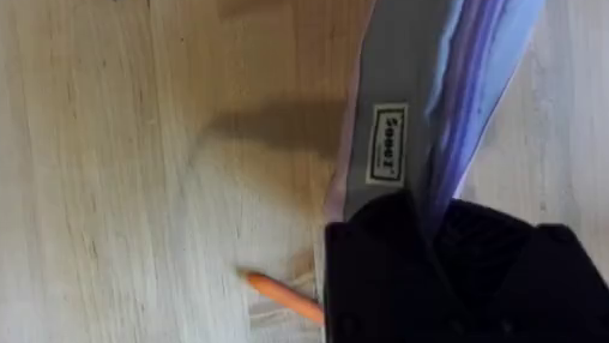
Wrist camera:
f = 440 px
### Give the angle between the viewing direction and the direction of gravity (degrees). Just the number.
7

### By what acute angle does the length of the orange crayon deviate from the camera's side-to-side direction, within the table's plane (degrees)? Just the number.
25

